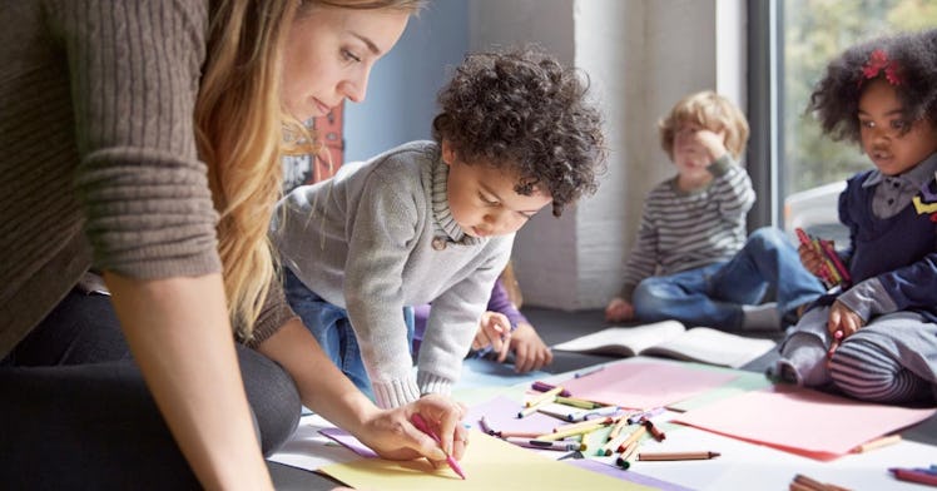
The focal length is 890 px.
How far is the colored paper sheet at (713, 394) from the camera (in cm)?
158.3
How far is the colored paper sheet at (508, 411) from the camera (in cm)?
137.7
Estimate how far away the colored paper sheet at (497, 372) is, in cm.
178.5
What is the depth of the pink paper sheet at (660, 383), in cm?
162.2
